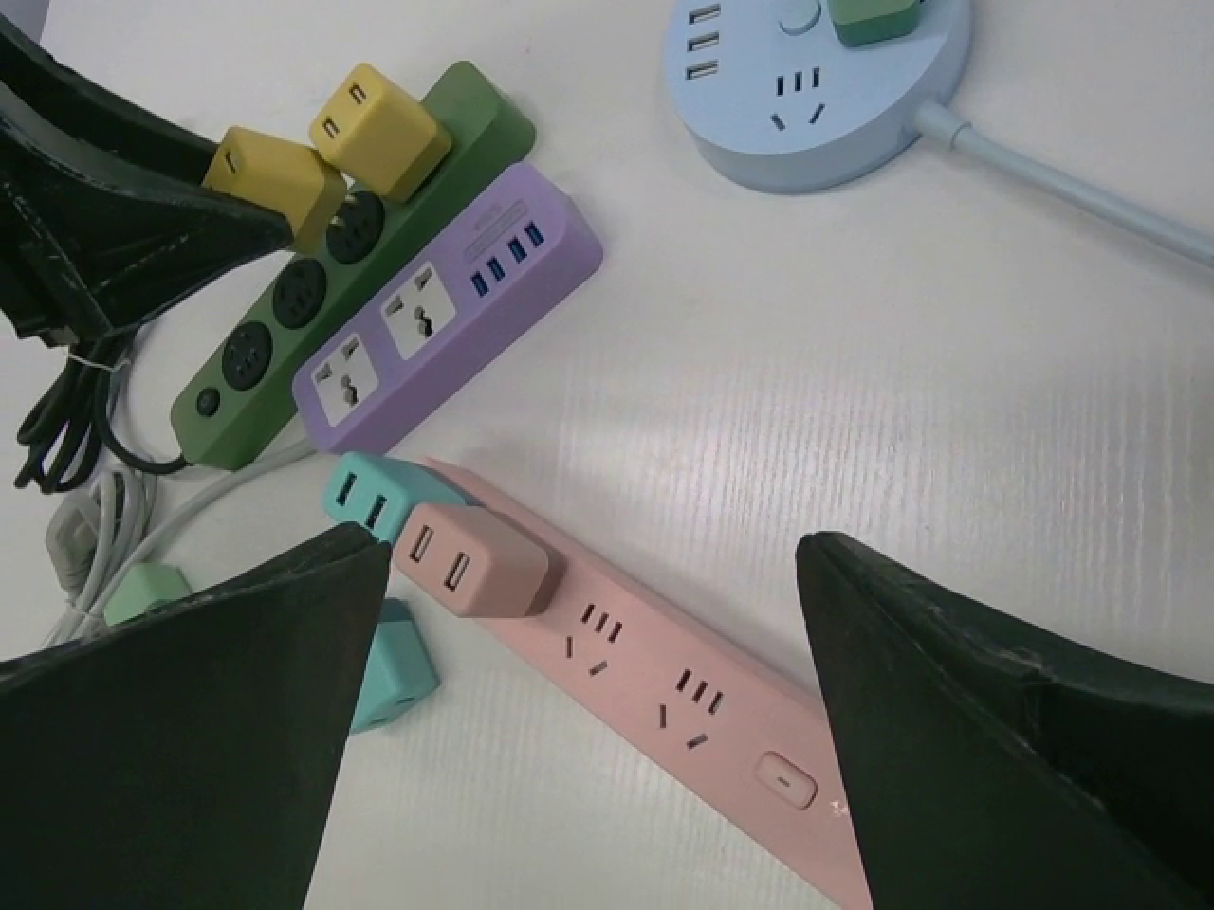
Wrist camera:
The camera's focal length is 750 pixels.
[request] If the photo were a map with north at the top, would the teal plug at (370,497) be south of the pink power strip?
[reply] No.
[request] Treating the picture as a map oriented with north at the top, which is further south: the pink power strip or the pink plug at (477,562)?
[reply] The pink power strip.
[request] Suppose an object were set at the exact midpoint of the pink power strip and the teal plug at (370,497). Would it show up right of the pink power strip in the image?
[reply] No.
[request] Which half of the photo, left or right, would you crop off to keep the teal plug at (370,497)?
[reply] Right.
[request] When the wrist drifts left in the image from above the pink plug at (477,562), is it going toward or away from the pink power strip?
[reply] Away from.
